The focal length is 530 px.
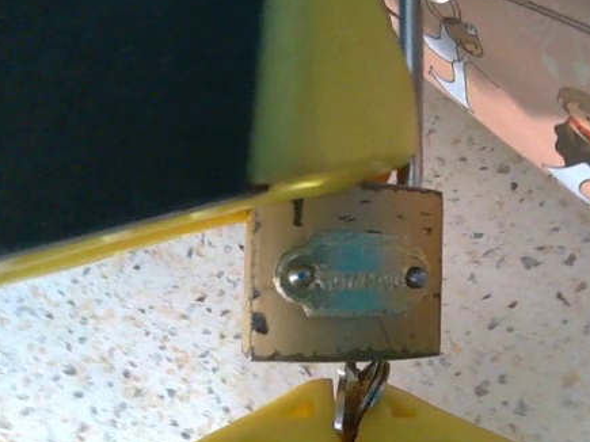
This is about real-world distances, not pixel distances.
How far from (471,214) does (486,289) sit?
0.021 meters

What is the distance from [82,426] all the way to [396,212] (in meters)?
0.134

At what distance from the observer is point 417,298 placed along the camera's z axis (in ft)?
0.249

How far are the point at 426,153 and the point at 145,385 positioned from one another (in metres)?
0.107

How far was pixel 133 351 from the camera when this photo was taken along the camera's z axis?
0.166m

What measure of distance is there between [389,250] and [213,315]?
0.312ft

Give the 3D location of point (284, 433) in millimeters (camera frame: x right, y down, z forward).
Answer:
(-1, 29, 74)

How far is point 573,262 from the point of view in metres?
0.128

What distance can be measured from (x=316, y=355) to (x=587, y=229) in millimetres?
92

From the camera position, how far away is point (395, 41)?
7.2cm

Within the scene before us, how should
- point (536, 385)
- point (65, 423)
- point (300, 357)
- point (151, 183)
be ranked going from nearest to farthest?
point (151, 183) → point (300, 357) → point (536, 385) → point (65, 423)

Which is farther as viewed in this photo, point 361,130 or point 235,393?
point 235,393

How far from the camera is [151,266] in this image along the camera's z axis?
172mm

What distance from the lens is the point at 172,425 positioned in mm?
155

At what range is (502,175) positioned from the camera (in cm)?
14.0

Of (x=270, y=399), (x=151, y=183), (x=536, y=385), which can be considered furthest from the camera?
(x=270, y=399)

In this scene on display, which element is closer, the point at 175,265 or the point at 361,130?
the point at 361,130

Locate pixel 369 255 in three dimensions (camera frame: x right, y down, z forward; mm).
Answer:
(11, 5, 75)

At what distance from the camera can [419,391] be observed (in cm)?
13.3

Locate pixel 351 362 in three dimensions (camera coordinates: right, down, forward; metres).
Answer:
(0.008, 0.021, 0.077)

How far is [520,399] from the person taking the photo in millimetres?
124

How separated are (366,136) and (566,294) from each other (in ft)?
0.296
